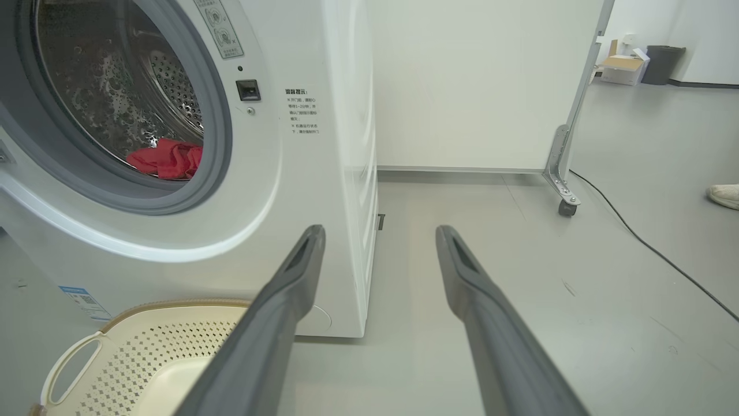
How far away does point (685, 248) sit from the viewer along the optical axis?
0.695 metres

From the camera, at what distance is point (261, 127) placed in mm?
314

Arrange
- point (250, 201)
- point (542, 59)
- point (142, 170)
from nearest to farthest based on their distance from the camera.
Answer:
1. point (250, 201)
2. point (142, 170)
3. point (542, 59)

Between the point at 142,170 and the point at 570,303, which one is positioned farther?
the point at 570,303

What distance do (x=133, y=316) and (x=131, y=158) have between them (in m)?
0.259

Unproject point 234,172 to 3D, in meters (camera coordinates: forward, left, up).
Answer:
(0.350, 0.168, 0.070)

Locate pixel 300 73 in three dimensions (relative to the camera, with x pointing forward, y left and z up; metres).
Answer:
(0.267, 0.066, 0.148)

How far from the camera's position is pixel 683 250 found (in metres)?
0.689

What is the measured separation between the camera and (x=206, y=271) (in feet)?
1.433

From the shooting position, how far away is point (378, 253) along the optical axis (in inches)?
30.03

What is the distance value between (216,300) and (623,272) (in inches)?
34.47

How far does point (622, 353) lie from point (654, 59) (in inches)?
131.58

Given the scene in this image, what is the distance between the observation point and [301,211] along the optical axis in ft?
1.170

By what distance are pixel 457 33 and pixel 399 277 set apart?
64.4 cm

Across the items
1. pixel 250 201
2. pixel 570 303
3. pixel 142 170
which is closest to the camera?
pixel 250 201

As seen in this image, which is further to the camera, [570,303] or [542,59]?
[542,59]

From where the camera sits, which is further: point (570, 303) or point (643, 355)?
point (570, 303)

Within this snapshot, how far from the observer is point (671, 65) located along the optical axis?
234.3 cm

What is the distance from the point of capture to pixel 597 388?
1.467 ft

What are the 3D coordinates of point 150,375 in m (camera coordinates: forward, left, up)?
(0.487, 0.391, -0.263)

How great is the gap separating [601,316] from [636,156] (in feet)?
3.302

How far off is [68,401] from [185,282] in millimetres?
206

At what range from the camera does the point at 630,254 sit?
692 millimetres
